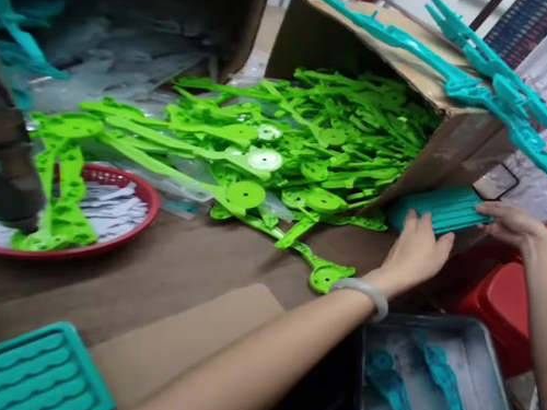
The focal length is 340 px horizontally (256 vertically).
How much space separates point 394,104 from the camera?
0.569 metres

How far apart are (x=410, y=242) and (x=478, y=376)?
0.516 meters

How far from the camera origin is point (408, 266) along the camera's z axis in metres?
0.344

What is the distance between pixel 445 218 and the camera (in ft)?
1.518

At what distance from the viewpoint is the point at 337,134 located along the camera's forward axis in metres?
0.558

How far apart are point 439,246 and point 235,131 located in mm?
336

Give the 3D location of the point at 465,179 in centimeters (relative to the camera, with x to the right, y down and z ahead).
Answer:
(35.1, -6.0, 57.1)

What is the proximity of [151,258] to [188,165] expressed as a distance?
158 millimetres

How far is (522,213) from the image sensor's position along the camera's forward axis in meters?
0.416

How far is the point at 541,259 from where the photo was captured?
14.63 inches

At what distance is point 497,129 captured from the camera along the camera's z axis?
0.405 m

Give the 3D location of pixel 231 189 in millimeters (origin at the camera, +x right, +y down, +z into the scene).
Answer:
(-46, -27, 473)

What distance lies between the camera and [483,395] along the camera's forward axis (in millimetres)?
590

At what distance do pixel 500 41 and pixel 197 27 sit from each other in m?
1.643

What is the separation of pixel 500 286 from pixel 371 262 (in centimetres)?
56.5

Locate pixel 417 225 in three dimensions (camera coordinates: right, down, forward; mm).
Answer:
(181, 38, 416)

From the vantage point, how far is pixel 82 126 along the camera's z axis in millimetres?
462
